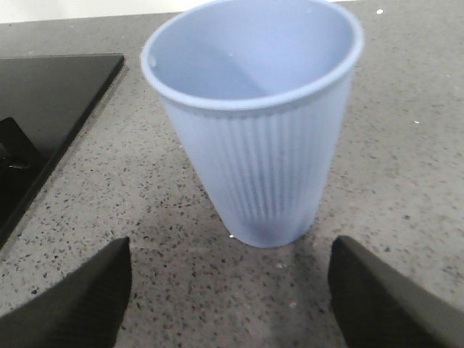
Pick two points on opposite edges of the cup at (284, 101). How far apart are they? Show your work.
Physical size: about 7.0 cm
Opposite edges: (187, 154), (356, 63)
Apparent size = sqrt((356 - 187)^2 + (154 - 63)^2) = 192 px
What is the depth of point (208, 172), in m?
0.143
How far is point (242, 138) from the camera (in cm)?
12.1
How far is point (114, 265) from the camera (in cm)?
9.8
